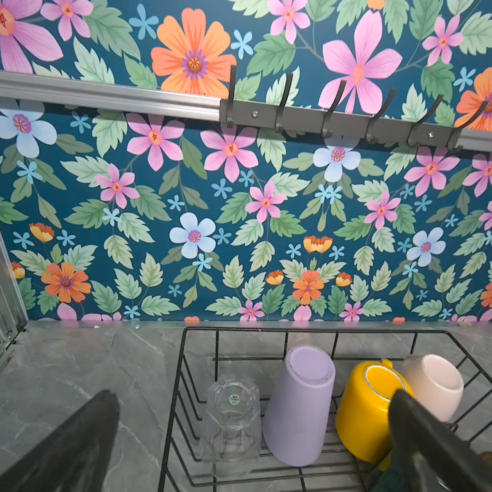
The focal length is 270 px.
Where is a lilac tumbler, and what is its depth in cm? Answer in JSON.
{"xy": [299, 405], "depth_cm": 32.1}
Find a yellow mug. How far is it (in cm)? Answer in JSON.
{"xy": [375, 381], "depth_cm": 35.6}
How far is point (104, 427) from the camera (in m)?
0.086
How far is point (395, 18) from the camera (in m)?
0.401
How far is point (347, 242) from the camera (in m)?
0.577
